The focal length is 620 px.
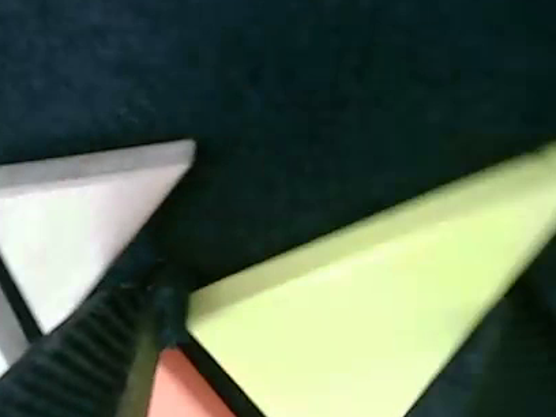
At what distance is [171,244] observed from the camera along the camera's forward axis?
4.27 inches

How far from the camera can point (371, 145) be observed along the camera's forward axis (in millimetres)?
95

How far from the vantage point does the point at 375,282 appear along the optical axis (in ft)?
0.353

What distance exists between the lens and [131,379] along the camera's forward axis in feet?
0.310

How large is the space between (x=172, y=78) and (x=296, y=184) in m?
0.027

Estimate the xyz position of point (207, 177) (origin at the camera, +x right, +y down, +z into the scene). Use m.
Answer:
(-0.011, -0.005, 0.099)

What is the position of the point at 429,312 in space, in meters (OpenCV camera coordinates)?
(0.027, 0.018, 0.112)

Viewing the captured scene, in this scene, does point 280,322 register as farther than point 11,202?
Yes

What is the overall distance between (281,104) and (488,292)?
0.164ft

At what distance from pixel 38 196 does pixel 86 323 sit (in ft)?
0.074

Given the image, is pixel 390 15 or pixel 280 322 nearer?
pixel 390 15

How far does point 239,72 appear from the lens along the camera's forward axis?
86 millimetres

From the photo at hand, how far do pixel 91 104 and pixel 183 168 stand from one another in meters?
0.016

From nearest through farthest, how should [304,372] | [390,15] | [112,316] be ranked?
[390,15] < [112,316] < [304,372]

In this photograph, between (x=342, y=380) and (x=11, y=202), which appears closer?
(x=11, y=202)

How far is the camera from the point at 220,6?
80 mm

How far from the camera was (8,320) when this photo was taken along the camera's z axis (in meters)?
0.120

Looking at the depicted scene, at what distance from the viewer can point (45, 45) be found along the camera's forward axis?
0.273 ft

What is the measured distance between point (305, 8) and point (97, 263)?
5.3 cm

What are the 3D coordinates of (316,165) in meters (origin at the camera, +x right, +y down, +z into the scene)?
(0.006, -0.007, 0.097)

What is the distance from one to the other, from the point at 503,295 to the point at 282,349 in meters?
0.041

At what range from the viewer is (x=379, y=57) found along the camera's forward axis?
85 mm

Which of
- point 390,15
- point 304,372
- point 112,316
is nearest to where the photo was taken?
point 390,15
